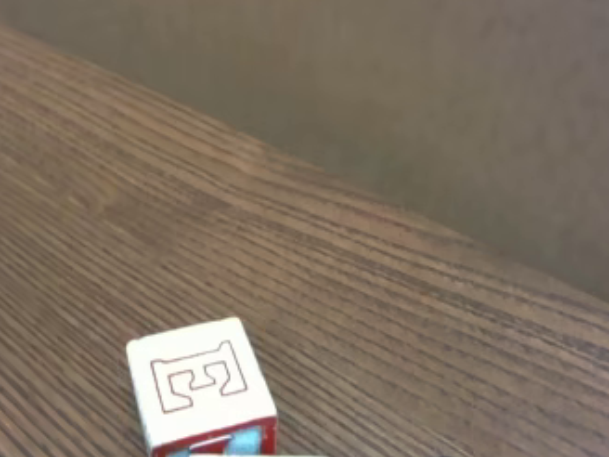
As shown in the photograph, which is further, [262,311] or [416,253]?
[416,253]

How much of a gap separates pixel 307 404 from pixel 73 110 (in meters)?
0.19

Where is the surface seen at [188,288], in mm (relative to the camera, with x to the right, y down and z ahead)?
(-40, 20, 200)

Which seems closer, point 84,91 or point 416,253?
point 416,253

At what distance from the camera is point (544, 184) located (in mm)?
217

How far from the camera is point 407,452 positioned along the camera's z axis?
0.533 ft

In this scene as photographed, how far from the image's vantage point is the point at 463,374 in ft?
0.60

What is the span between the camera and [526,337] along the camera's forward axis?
0.20 m

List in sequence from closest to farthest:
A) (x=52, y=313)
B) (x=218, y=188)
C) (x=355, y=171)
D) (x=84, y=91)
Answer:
1. (x=52, y=313)
2. (x=218, y=188)
3. (x=355, y=171)
4. (x=84, y=91)

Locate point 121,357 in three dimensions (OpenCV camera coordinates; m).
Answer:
(-0.056, 0.039, 0.176)

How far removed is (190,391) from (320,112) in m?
0.16

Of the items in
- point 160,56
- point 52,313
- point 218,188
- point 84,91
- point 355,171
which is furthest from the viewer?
point 160,56

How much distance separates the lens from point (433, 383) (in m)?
0.18

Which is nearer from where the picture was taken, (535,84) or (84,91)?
(535,84)

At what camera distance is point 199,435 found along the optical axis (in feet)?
0.42

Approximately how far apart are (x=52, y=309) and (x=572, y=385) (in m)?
0.16

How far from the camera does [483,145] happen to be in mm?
225

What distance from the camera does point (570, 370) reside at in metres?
0.19

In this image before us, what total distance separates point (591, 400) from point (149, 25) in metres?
0.26

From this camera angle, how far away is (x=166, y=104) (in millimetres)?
289

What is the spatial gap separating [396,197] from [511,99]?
64mm

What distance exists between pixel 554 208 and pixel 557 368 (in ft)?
0.19

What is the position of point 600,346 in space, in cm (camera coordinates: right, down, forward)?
(9.1, 3.7, 19.8)
